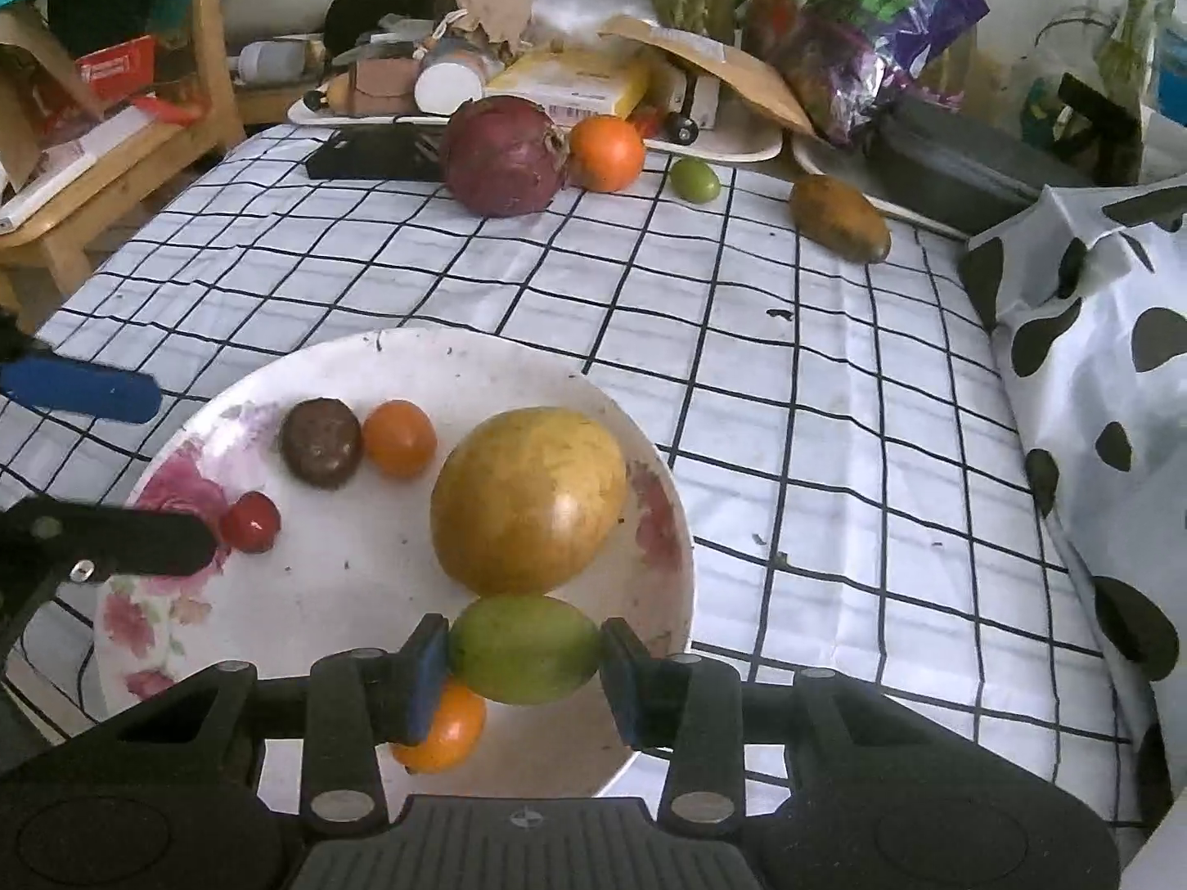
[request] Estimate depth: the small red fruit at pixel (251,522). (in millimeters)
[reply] approx. 205 millimeters
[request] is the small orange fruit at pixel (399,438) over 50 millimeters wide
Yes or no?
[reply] no
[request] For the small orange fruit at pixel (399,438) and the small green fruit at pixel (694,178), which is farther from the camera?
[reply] the small green fruit
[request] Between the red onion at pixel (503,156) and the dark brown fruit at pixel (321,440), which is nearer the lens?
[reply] the dark brown fruit
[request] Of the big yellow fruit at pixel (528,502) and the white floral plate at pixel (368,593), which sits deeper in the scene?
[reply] the white floral plate
